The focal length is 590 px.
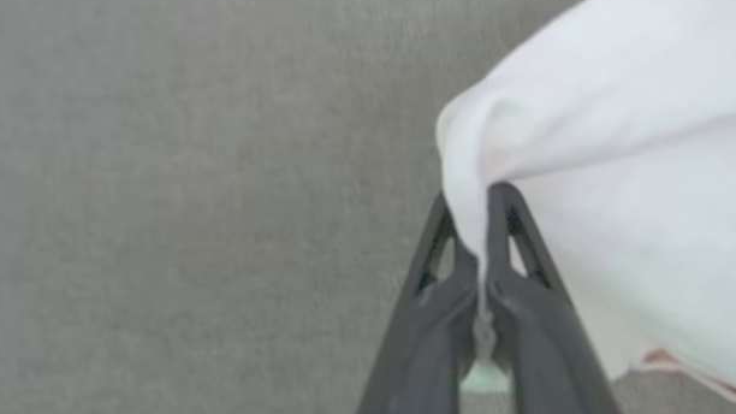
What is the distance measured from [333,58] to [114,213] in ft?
0.390

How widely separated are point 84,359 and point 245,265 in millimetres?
75

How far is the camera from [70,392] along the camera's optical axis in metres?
0.276

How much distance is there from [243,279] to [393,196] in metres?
0.070

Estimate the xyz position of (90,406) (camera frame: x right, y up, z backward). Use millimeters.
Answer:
(-107, -77, -272)

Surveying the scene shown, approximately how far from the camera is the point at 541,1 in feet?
0.865

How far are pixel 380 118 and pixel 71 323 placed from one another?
0.155 meters

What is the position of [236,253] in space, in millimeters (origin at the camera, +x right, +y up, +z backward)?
(-54, -18, -270)

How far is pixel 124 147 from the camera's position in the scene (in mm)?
301

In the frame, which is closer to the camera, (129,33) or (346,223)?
(346,223)

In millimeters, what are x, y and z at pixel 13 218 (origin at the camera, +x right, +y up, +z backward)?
(-161, -3, -309)

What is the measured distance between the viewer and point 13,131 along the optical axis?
324 millimetres

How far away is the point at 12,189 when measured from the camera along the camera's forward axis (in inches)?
12.40

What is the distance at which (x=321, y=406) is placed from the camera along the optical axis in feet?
0.802

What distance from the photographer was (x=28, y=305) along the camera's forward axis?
0.294m

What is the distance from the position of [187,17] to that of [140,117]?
0.184ft

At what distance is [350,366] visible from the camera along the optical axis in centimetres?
24.4

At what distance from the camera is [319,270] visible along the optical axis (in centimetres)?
25.8

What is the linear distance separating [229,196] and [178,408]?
8.4 cm
